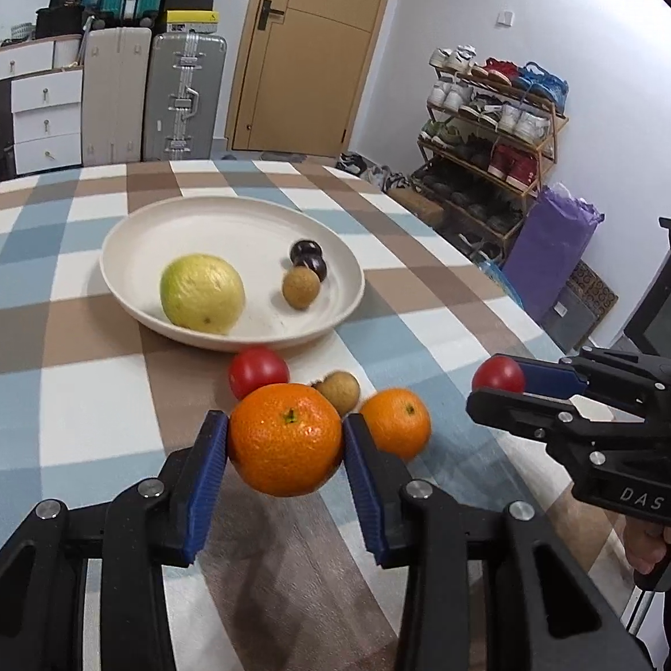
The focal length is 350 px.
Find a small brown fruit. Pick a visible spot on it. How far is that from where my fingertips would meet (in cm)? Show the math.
Where the fingertips would meet: at (285, 422), depth ≈ 13.1 cm
Small brown fruit: at (340, 391), depth ≈ 21.6 cm
Forward = object depth − fingertip depth = 21.6 − 13.1 = 8.5 cm
Right of the fingertips ≈ 3.4 cm
Down from the fingertips ≈ 0.3 cm
Straight-line distance = √(forward² + right² + down²) = √(8.5² + 3.4² + 0.3²) = 9.2 cm
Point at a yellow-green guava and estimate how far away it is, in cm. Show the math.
Pixel: (203, 292)
Edge pixels: (159, 286), (245, 300)
Size in pixels = √((245 − 159)² + (300 − 286)²) = 87 px
Physical size ≈ 5.9 cm
Distance = focal length × physical size ÷ size in pixels = 350 × 5.9 ÷ 87 = 23.7 cm
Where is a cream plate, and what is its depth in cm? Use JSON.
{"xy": [231, 225], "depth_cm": 38.2}
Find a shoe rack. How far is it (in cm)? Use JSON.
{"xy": [490, 142], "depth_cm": 151.3}
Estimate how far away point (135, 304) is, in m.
0.254
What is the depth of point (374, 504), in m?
0.075
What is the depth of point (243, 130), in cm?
250.1
